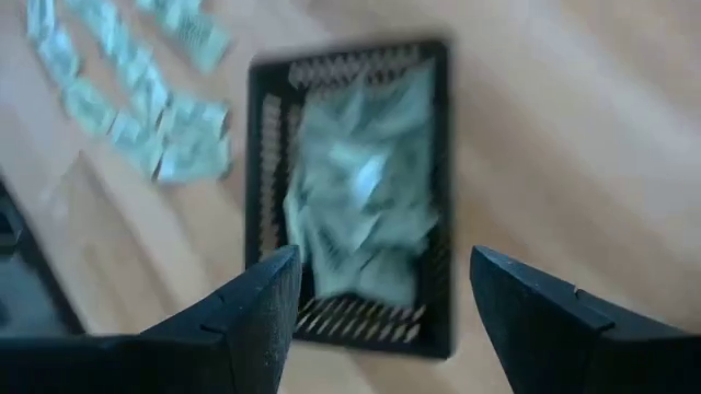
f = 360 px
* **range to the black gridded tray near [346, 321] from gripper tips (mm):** 108
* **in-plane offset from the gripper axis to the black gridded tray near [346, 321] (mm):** left 17 and down 81
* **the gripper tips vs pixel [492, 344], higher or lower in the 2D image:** higher
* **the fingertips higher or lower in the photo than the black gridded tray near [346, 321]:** higher
